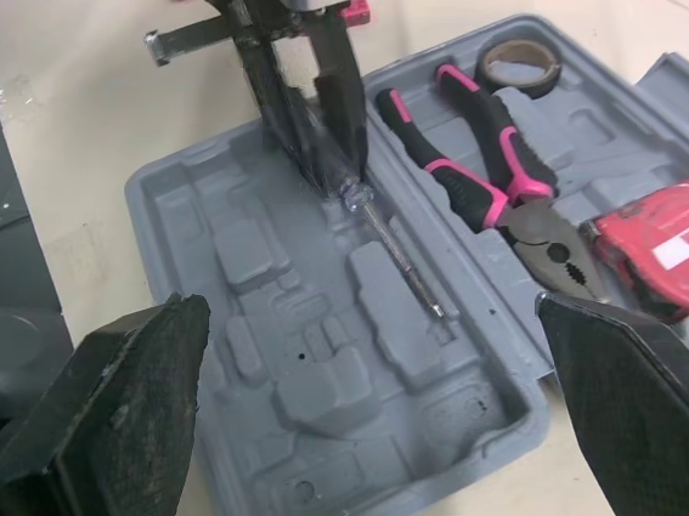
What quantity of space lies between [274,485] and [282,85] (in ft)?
0.507

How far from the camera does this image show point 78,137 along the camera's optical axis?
0.957 feet

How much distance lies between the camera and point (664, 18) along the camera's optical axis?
28.4 cm

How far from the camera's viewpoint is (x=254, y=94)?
206mm

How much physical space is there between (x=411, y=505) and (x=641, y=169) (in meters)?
0.182

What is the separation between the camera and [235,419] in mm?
178

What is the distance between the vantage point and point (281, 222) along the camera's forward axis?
225 mm

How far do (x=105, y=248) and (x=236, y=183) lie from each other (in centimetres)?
7.6

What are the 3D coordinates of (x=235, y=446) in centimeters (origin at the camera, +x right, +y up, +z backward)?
(-4.0, -6.9, -17.2)

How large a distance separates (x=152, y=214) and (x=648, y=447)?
22.0cm

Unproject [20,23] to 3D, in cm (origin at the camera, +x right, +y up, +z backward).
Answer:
(-25.2, 18.2, -36.5)

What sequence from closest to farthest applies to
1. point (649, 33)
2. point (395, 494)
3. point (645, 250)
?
point (395, 494) → point (645, 250) → point (649, 33)

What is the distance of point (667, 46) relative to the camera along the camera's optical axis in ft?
0.892

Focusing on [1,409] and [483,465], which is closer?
[483,465]

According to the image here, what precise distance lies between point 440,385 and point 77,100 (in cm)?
29.4

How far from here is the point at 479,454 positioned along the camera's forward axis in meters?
0.160

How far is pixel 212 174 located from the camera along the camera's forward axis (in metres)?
0.249

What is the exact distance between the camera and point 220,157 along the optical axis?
0.248 metres

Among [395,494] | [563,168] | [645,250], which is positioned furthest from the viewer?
[563,168]

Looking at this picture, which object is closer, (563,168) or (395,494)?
(395,494)

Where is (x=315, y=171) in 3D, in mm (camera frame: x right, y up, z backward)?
(-14, 40, -219)

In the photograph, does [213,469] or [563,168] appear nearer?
[213,469]

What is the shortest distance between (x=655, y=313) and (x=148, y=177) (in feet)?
0.783
